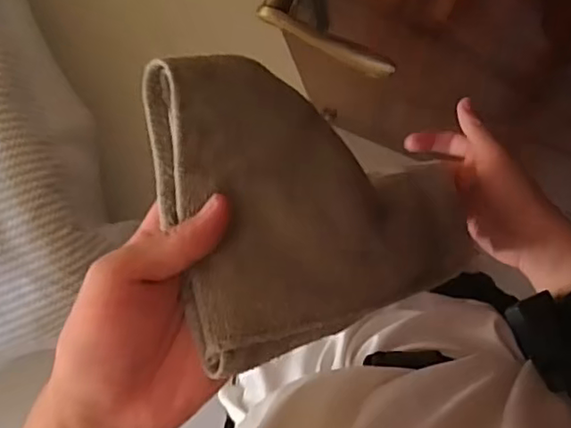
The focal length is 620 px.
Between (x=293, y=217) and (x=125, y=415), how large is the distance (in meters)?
0.120

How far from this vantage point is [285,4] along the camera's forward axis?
52.2cm

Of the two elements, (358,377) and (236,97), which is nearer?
(236,97)

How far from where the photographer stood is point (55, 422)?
0.311 m

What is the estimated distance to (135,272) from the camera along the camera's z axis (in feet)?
0.965

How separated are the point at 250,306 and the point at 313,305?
0.035m

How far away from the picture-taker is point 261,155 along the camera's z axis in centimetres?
32.4

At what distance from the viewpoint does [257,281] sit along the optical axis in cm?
30.7

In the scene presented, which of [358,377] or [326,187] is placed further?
[358,377]

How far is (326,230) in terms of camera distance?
0.328 meters

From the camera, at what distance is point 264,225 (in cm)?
31.9

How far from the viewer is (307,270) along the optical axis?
1.044 ft

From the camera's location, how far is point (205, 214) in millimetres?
302

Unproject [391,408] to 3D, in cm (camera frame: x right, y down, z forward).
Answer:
(6.4, 11.8, 37.1)

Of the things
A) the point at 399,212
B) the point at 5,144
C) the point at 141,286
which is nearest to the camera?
the point at 141,286

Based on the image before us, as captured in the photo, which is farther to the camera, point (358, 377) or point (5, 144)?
point (5, 144)

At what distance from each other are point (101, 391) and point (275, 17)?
1.111 ft

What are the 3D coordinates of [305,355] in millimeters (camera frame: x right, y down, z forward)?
(18, 115, 515)

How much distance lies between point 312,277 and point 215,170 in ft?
0.235

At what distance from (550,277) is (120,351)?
306mm

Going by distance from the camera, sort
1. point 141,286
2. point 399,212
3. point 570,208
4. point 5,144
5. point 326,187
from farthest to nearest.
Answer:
point 570,208 > point 5,144 > point 399,212 > point 326,187 > point 141,286

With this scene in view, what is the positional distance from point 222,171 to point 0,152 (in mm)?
838

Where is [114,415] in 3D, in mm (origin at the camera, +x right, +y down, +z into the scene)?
(-76, 93, 309)
